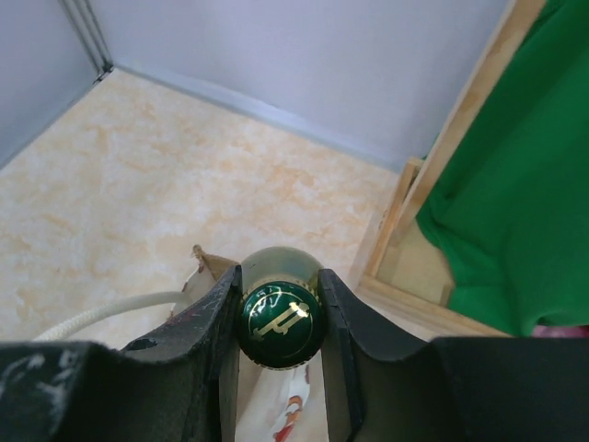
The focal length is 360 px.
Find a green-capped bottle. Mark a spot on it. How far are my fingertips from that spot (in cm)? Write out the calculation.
Where the fingertips would meet: at (285, 273), depth ≈ 14.9 cm
Green-capped bottle: at (281, 321), depth ≈ 8.9 cm
Ahead = object depth - fingertip depth = 8.9 - 14.9 = -6.0 cm
Right of the fingertips ≈ 0.0 cm
Down from the fingertips ≈ 0.4 cm
Distance = sqrt(ahead^2 + right^2 + down^2) = sqrt((-6.0)^2 + 0.0^2 + 0.4^2) = 6.0 cm
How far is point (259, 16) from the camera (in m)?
0.542
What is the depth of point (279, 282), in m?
0.117
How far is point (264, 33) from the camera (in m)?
0.563
